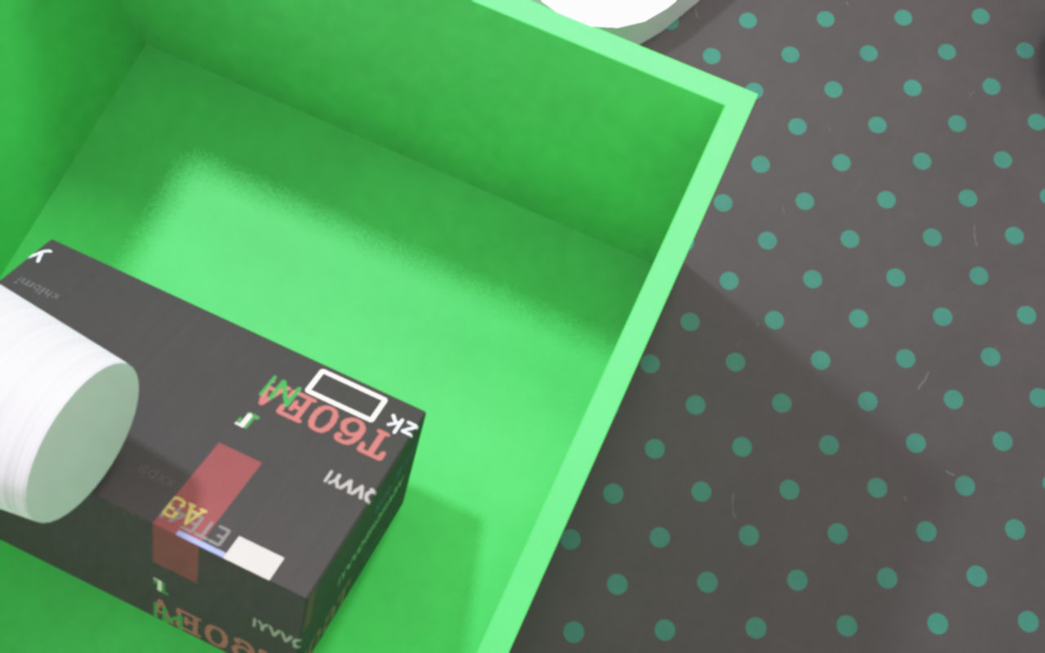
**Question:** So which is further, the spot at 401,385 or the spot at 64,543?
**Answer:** spot at 401,385

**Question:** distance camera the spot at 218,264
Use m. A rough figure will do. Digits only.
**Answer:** 0.52

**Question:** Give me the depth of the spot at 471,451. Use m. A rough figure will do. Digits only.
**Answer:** 0.49

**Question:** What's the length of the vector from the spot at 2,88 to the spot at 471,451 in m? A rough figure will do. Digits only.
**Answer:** 0.26

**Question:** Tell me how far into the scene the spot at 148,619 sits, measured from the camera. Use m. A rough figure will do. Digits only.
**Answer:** 0.47

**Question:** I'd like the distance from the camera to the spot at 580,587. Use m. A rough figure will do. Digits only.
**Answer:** 0.48

